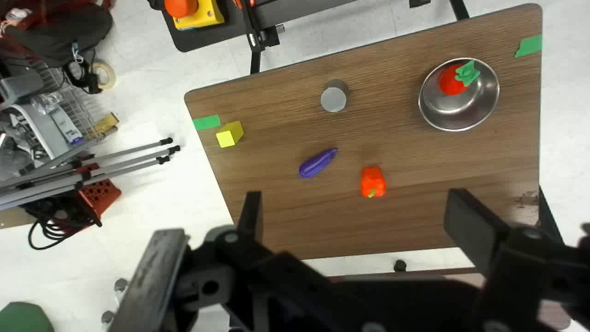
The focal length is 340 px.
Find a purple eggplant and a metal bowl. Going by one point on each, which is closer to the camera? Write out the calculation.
Purple eggplant: at (318, 162), depth ~ 66.2 cm
Metal bowl: at (458, 117), depth ~ 58.7 cm
Compare the depths: 58.7 < 66.2
Answer: metal bowl
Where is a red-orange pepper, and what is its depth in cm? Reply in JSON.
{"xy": [373, 181], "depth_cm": 63.4}
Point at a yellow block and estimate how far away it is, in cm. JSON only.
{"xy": [230, 134], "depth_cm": 63.5}
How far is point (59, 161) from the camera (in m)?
1.375
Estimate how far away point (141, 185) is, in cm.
169.5
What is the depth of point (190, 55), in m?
1.342
